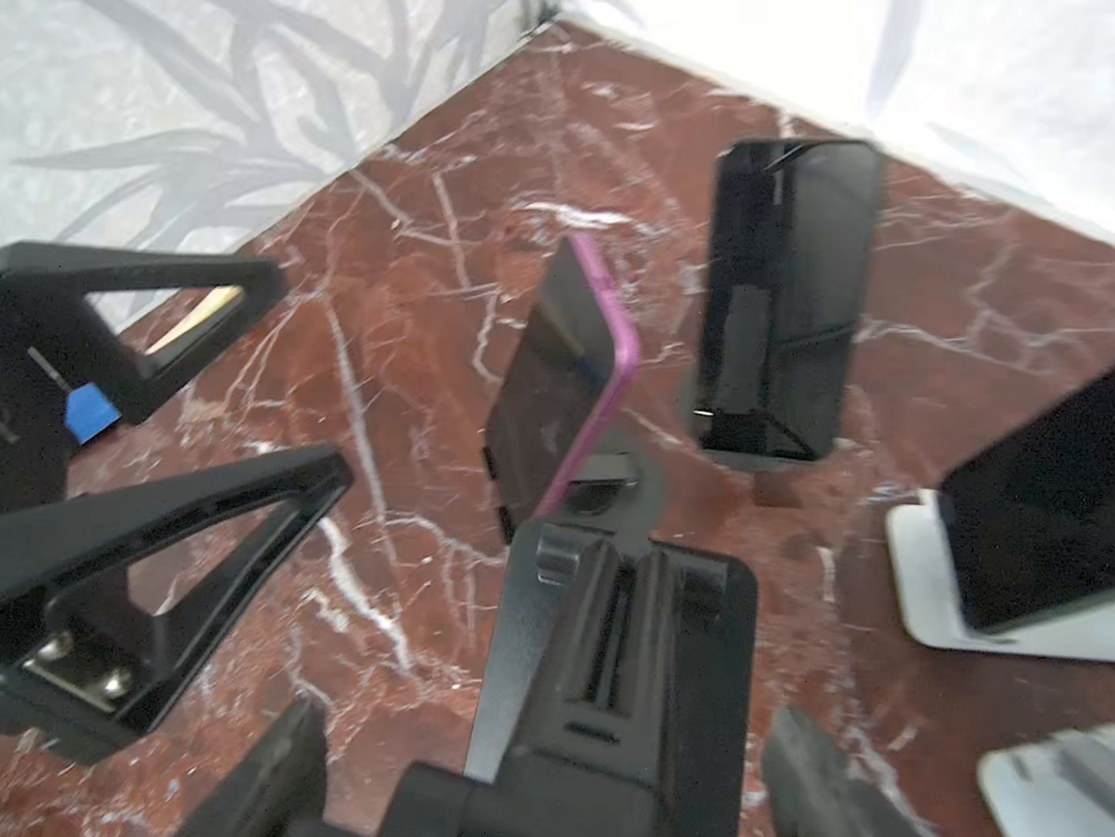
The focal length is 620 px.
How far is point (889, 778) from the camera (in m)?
0.274
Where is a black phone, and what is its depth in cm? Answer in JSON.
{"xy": [799, 192], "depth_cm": 27.9}
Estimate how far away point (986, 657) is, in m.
0.291
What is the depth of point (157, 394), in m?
0.225
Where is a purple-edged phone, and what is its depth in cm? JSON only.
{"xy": [572, 368], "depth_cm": 25.9}
